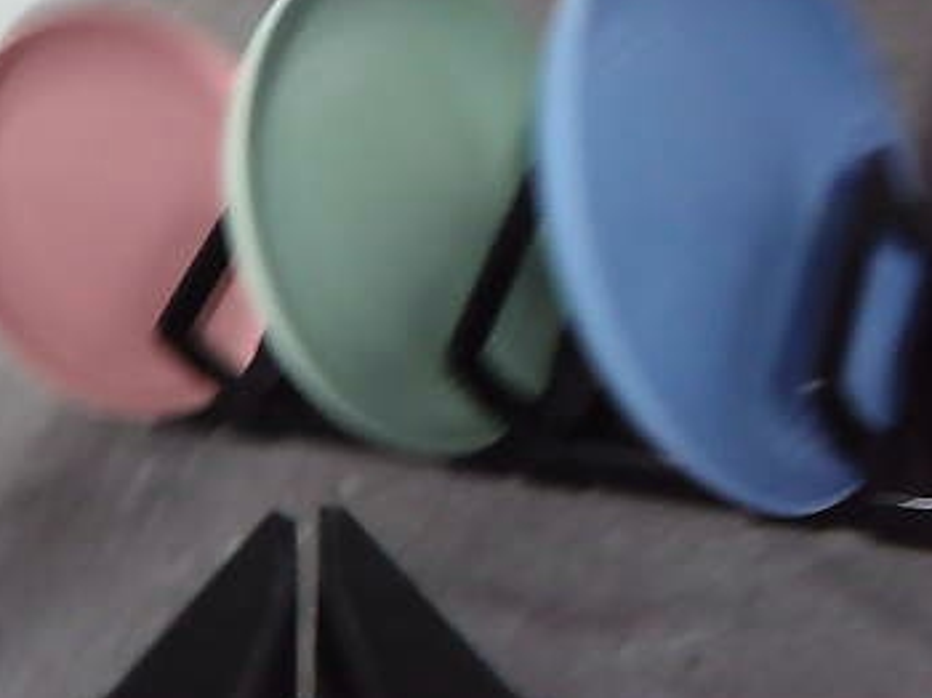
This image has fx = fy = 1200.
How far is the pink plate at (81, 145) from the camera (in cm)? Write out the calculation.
True size ≈ 18.5 cm
Opposite edges: (70, 394), (92, 9)
Size in pixels = √((92 - 70)² + (394 - 9)²) = 386 px
Depth = focal length × true size / size in pixels = 1200 × 18.5 / 386 = 57.5 cm
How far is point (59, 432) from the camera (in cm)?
66.5
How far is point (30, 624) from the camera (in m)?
0.57
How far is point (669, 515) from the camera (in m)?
0.44
